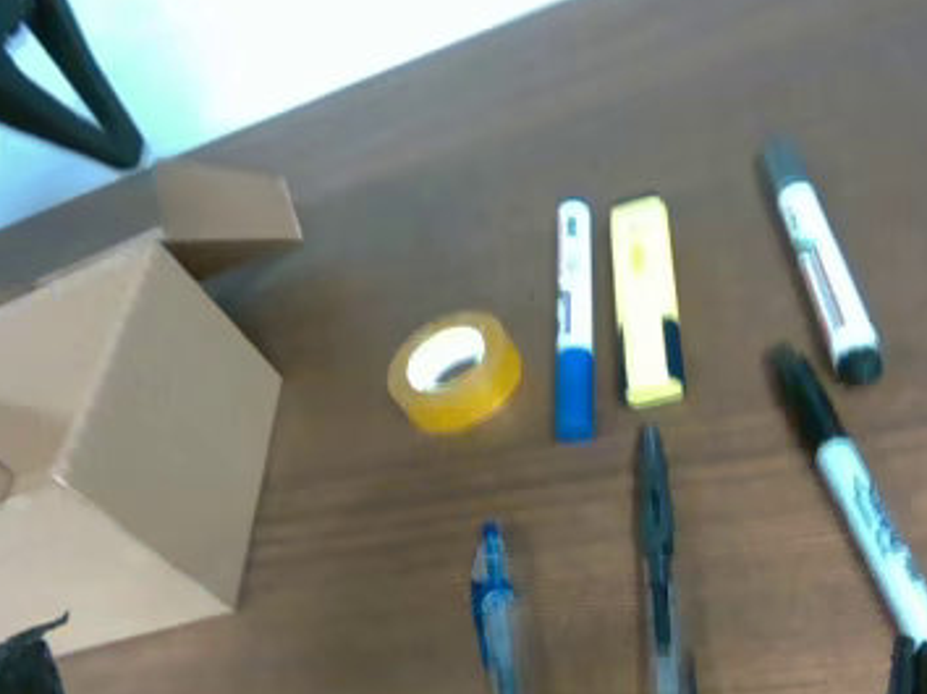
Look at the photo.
Input: If the image were flipped so that left becomes right, which side of the yellow tape roll would the black cap seen at (802, 396) be on, left or right?
Output: left
Input: After a pan to centre the black cap seen at (802, 396) that goes twice as far as needed, on which side of centre does the black cap seen at (802, 396) end up, right or left?
Output: left
